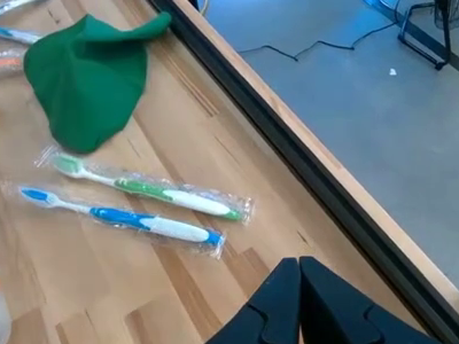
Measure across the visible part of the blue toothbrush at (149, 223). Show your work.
Actual size ~ 18.5 cm
Endpoints: (20, 194), (224, 240)
Size in the image = sqrt((224 - 20)**2 + (240 - 194)**2) = 209 px
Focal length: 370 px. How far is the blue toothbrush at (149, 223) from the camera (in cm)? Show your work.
Distance from the camera = focal length * actual size / size in the image = 370 * 18.5 / 209 = 32.8 cm
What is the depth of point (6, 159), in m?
0.359
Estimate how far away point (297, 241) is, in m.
0.310
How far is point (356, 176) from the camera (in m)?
1.390
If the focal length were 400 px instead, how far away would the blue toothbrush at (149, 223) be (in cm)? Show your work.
Distance from the camera = focal length * actual size / size in the image = 400 * 18.5 / 209 = 35.4 cm
